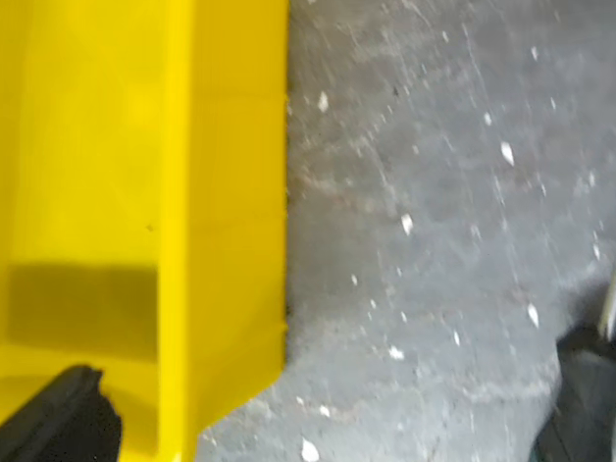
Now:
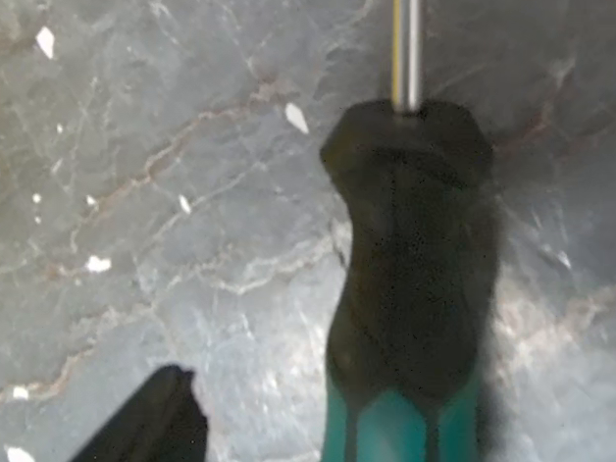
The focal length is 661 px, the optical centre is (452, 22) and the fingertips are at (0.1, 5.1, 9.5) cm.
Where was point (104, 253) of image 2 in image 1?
[401, 348]
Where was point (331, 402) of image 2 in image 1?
out of view
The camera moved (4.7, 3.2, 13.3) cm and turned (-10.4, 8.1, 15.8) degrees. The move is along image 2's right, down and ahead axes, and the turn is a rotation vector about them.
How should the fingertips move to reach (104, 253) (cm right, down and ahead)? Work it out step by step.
Same point in image 1: (401, 348)
Lens distortion: small
Without the rotation = (401, 348) rotated by (10.4, -8.1, -15.8) degrees = (384, 227)
Disparity in x = 384 - 104 = 280 px
Pixels from centre = 384 - 452 = -68 px
Depth = (focal length * move right - pixels from centre * move ahead) / disparity = (661 * 4.7 - (-68) * 13.3) / 280 = (3106.7 - (-904.4)) / 280 = 4011.1 / 280 = 14.3 cm
Right of the camera ~ -7.5 cm
Down from the camera ~ 4.7 cm
Offset = (right, down, depth) - fingertips = (-7.5, 4.7, 14.3) - (0.1, 5.1, 9.5) = (-7.6, -0.4, 4.8) cm
Would closing now pinch that exact spot? no
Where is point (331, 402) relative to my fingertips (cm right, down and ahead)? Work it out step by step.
Same point in image 1: out of view, so can't triangulate
Depth ~ 11.3 cm
Right of the camera ~ -2.1 cm
Down from the camera ~ 6.1 cm
Offset = (right, down, depth) - fingertips = (-2.1, 6.1, 11.3) - (0.1, 5.1, 9.5) = (-2.2, 1.0, 1.8) cm
Would closing now pinch that exact spot? maybe
